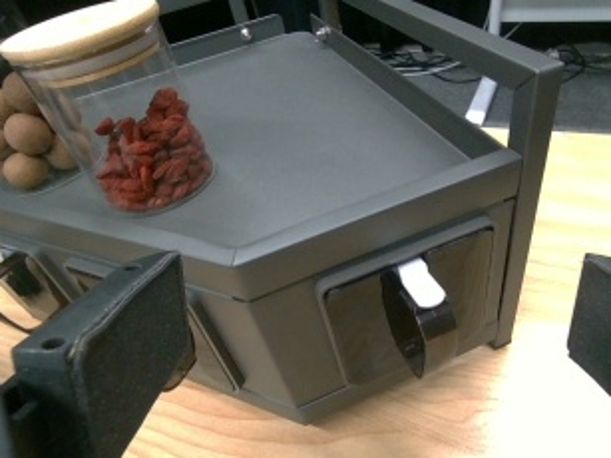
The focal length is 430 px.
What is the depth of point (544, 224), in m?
0.348
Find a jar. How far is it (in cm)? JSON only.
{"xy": [92, 56], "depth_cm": 17.1}
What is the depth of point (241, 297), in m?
0.168
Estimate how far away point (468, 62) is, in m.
0.188
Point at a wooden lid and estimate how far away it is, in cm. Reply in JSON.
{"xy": [74, 34], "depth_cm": 16.8}
